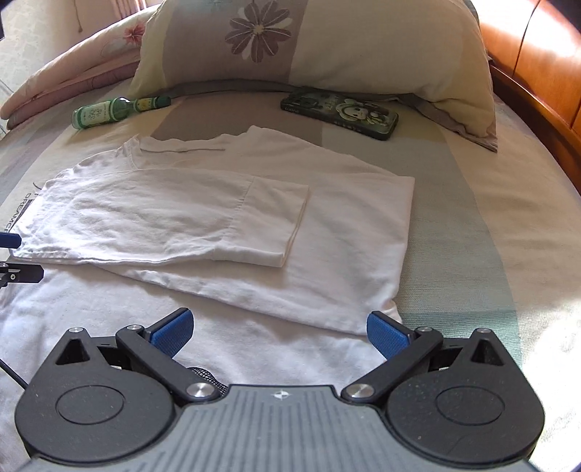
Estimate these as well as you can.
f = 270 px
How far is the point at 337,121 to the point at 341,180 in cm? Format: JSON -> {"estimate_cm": 13.0}
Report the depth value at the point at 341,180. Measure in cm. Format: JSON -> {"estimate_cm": 24.0}
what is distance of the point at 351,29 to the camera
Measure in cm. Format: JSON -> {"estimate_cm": 27.6}
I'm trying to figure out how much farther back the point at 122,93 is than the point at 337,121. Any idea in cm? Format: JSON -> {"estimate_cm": 19.7}
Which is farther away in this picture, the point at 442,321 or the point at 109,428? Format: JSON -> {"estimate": "point at 442,321"}
